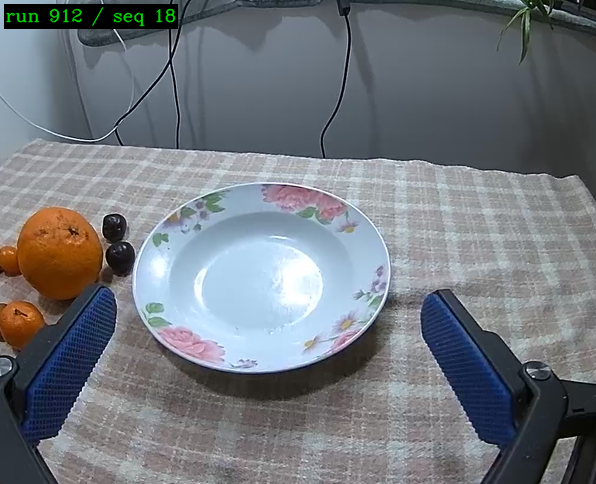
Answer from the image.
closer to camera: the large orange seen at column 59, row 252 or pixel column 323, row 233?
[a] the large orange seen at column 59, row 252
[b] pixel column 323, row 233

[a]

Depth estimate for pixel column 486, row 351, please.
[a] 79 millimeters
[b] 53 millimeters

[a]

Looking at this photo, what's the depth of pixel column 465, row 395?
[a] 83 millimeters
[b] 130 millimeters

[a]

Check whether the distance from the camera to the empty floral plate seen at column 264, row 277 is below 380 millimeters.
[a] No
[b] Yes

[b]

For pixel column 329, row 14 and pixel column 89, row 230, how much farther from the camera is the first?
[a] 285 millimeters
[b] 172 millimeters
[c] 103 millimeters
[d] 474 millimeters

[b]

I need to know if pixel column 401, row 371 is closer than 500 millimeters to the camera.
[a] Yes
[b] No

[a]

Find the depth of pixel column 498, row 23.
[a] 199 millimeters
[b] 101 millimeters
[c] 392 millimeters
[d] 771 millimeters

[c]

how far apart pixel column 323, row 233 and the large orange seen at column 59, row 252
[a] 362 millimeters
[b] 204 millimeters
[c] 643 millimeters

[b]

